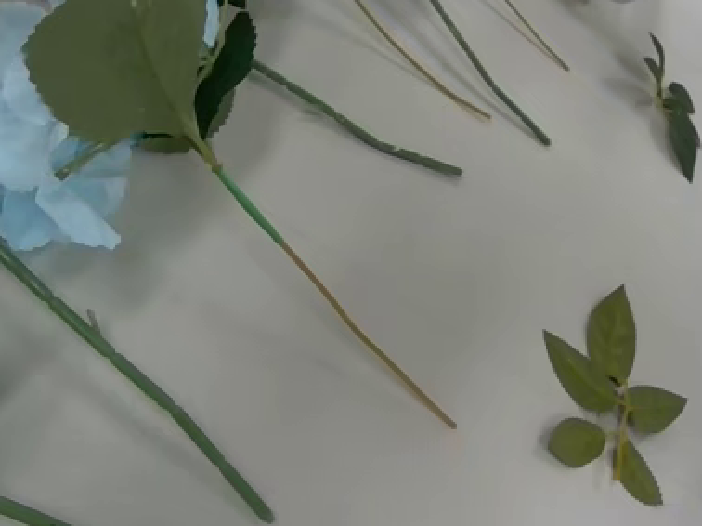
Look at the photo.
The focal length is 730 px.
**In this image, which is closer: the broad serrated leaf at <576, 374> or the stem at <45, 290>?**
The stem.

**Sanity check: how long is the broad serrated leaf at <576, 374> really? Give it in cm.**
6.0 cm.

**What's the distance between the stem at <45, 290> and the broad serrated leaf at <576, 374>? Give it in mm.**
306 mm.

